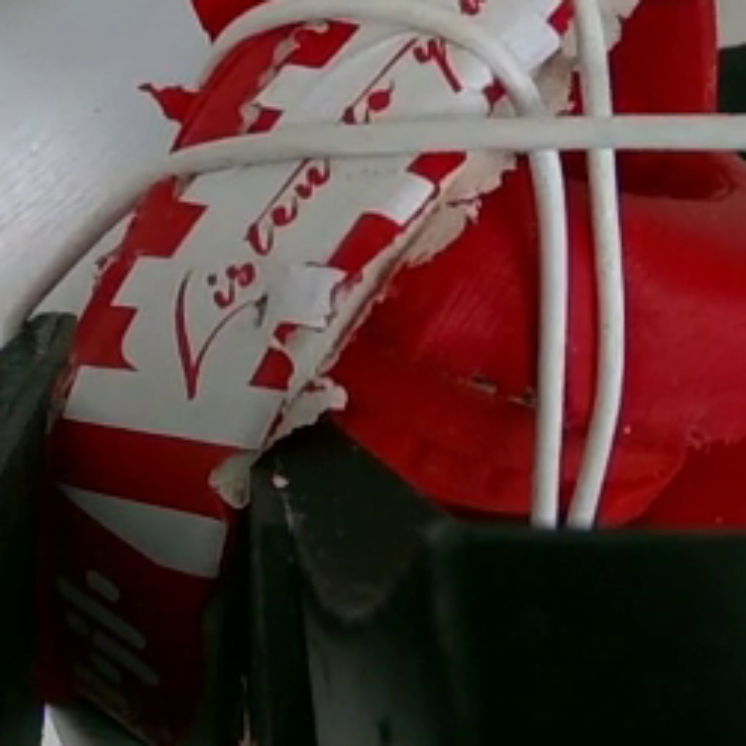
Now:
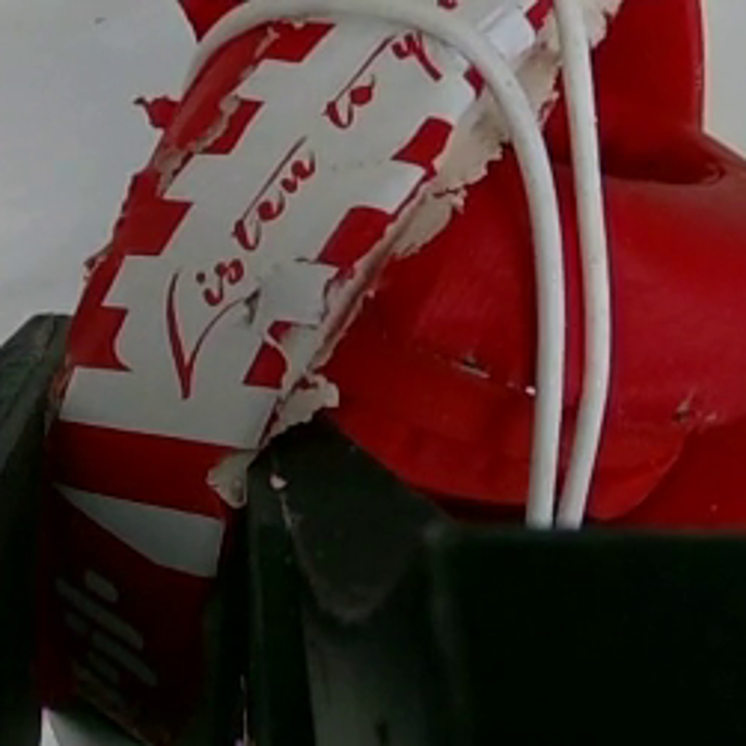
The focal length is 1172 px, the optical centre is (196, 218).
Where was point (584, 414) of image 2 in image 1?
moved
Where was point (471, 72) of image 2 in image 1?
moved
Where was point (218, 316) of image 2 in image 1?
moved
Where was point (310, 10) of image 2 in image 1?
moved
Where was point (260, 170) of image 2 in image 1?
moved
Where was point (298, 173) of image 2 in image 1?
moved
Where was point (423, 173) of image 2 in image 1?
moved
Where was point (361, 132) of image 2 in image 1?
moved
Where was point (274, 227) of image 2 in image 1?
moved
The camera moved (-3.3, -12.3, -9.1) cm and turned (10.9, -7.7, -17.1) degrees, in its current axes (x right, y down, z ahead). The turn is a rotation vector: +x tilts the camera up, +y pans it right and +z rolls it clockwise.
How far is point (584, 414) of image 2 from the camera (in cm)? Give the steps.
In image 1: it moved, so can't triangulate
Depth by eye: about 12.8 cm
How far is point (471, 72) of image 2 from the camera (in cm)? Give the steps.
In image 1: it moved, so can't triangulate
Depth by eye: about 11.4 cm
